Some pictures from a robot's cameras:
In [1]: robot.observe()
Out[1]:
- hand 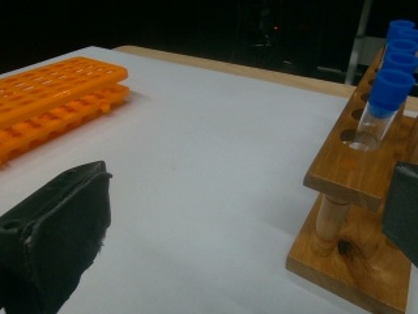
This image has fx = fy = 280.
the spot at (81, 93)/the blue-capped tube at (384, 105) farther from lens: The spot at (81, 93)
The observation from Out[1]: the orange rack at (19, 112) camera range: 11.8 inches
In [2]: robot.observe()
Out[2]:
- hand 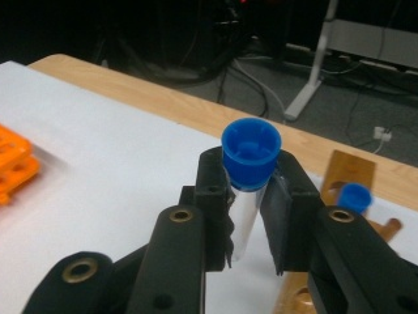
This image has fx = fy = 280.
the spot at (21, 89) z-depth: 18.9 inches
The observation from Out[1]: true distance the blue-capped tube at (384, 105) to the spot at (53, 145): 13.0 inches
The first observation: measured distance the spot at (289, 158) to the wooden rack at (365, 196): 6.4 inches
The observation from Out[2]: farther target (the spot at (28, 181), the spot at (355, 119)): The spot at (355, 119)
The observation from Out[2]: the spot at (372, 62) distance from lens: 71.6 inches
